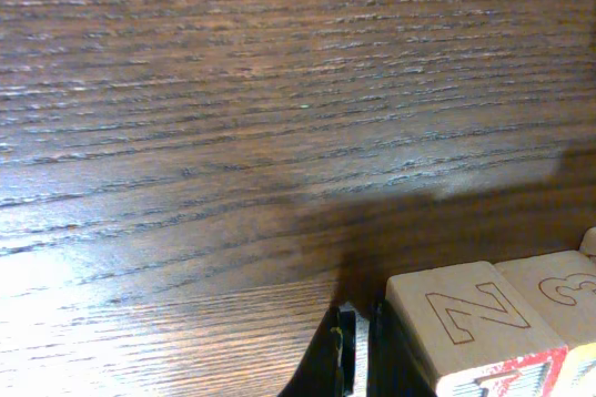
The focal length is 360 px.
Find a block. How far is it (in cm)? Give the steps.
Location: (488, 350)
Endpoints: (407, 330), (550, 328)
Apparent span = sqrt((550 - 407)**2 + (330 - 328)**2) = 143 px
Actual span ~ 3.2 cm
Depth = focal length * actual span / apparent span = 360 * 3.2 / 143 = 8.1 cm
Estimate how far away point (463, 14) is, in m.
0.069
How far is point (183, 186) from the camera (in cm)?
7.2
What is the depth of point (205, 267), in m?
0.081
